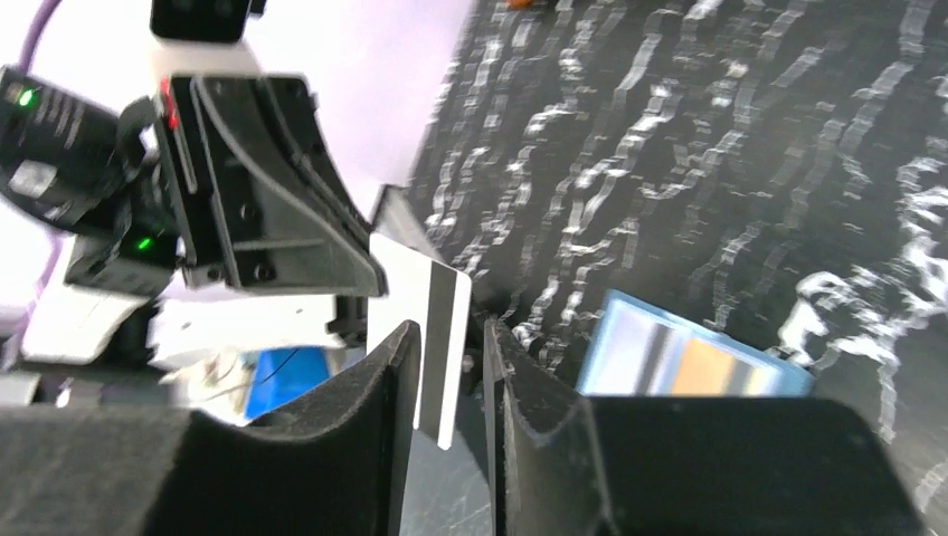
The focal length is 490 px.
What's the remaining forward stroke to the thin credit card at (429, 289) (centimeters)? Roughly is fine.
3 centimeters ahead.

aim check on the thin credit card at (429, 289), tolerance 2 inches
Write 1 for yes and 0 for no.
1

